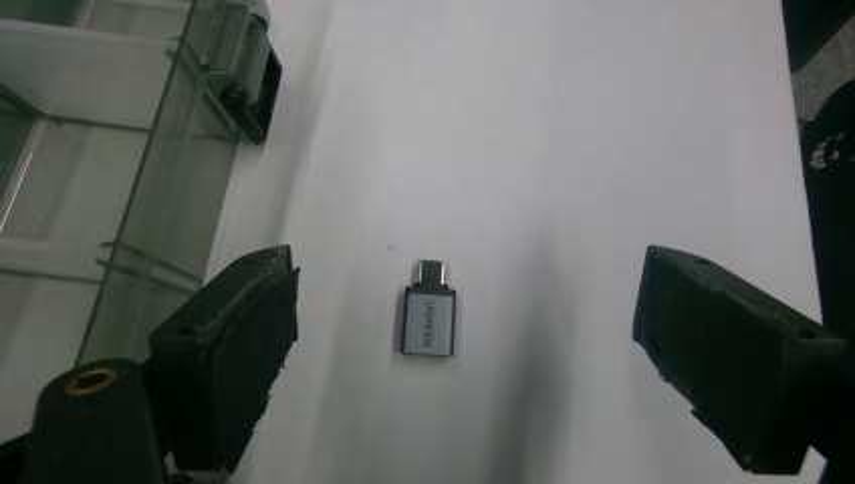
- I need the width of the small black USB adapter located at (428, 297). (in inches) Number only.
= 0.5
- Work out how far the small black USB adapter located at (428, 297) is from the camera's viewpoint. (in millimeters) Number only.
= 122
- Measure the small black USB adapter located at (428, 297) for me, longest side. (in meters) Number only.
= 0.026
